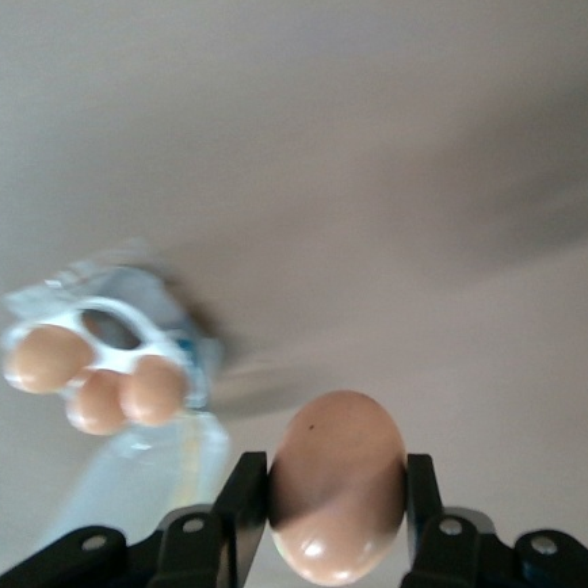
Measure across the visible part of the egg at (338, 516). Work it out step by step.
Physical size ≈ 5.3 cm
Edges: (338, 392), (338, 585)
Size in the image = 585 - 392 = 193 px
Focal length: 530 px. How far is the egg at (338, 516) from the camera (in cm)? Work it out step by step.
Distance = focal length * physical size / size in the image = 530 * 5.3 / 193 = 14.6 cm
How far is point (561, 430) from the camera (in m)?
0.373
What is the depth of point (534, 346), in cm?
32.0
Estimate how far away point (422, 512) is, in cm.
12.4
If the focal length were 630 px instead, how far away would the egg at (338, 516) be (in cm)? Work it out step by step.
Distance = focal length * physical size / size in the image = 630 * 5.3 / 193 = 17.3 cm
